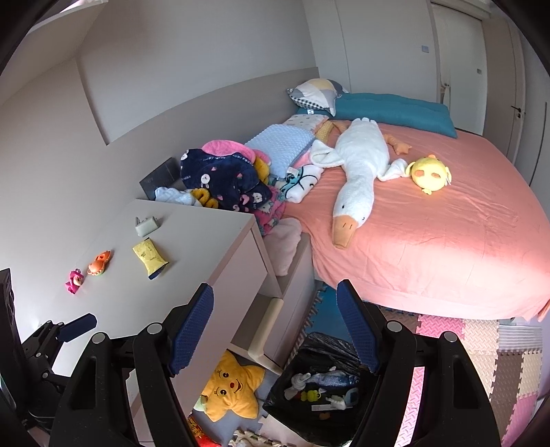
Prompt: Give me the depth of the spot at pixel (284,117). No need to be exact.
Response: 148 centimeters

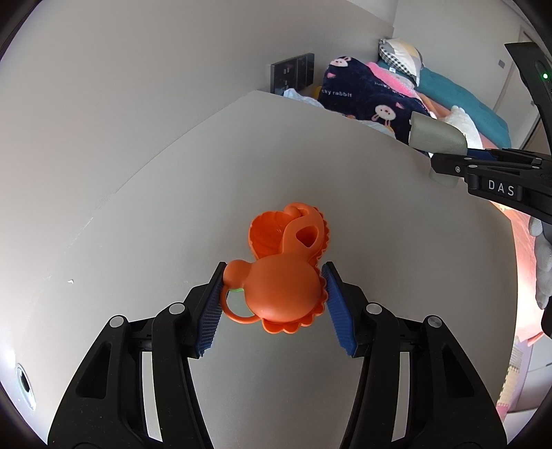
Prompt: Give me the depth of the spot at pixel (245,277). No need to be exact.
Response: 10 centimeters

